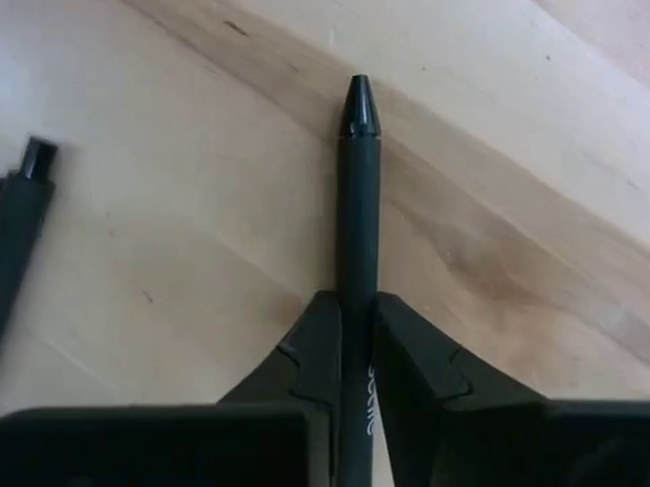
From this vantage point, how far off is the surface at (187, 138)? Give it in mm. 100 millimetres
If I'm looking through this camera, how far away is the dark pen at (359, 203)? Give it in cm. 9.4 centimetres
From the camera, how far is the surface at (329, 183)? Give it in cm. 10.1 centimetres
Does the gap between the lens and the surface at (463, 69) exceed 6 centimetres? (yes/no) Yes
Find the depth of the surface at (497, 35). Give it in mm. 97 millimetres
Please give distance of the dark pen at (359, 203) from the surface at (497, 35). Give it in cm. 4.9 centimetres
